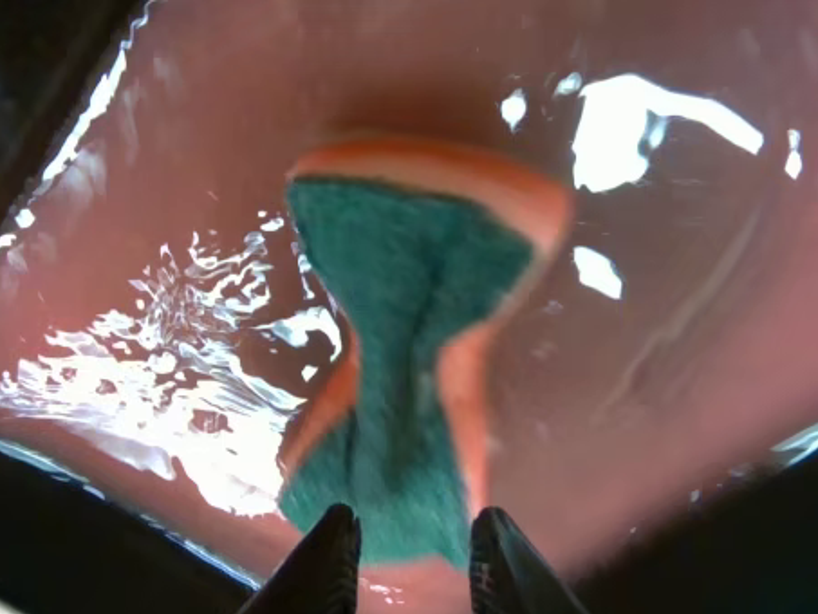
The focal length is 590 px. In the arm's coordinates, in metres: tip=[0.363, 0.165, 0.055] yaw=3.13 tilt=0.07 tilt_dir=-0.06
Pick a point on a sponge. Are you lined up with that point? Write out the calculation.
Sponge: at (419, 443)
Where the gripper would land: (420, 446)
Gap right in the picture ≈ 0.000 m
Gap up in the picture ≈ 0.000 m
Picture right, in the arm's axes = (cos(yaw), sin(yaw)) = (cos(3.13), sin(3.13)) = (-1.000, 0.012)
Picture up, in the arm's axes = (-sin(yaw), cos(yaw)) = (-0.012, -1.000)
Move = gap right × picture right + gap up × picture up = 0.000 × (-1.000, 0.012) + 0.000 × (-0.012, -1.000) = (0.000, 0.000) m
Goal = tip + move = (0.363, 0.165) + (0.000, 0.000) = (0.363, 0.165) m
Length of the move = √(0.000² + 0.000²) = 0.000 m
Lined up (within 0.02 m)? 0.000 < 0.02, so yes
